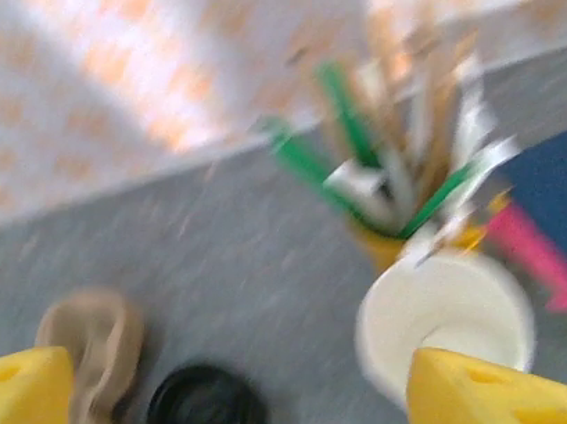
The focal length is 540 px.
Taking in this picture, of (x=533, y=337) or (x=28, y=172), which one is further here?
(x=28, y=172)

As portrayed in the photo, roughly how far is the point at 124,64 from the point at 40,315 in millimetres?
317

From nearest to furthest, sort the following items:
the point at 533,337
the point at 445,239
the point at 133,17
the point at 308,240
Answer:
the point at 445,239 < the point at 533,337 < the point at 133,17 < the point at 308,240

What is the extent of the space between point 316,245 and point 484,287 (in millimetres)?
249

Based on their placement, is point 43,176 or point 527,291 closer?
point 527,291

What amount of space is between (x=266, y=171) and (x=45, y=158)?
11.45 inches

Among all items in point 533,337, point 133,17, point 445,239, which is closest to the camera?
point 445,239

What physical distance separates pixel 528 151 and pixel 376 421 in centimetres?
24.7

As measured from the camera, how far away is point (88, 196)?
0.70 meters

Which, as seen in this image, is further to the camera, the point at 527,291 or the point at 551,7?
the point at 551,7

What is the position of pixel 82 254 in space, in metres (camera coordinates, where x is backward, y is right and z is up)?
(-0.657, -0.248, -0.052)

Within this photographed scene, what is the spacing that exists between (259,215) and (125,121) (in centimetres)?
19.8

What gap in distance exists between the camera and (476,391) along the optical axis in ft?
0.26

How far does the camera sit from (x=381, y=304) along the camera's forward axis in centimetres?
32.6

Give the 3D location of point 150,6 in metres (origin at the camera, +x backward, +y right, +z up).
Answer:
(-0.490, -0.125, 0.194)

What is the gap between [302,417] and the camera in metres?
0.48

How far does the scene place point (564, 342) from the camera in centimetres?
43.2

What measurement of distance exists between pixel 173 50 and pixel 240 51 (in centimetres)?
6.9

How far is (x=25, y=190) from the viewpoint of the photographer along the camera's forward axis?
72.1 cm

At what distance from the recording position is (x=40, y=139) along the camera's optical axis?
0.63m

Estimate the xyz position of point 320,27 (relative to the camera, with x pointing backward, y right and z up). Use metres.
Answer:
(-0.533, 0.037, 0.185)

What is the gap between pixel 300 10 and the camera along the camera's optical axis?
1.684 feet

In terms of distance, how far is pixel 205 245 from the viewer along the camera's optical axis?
0.59m
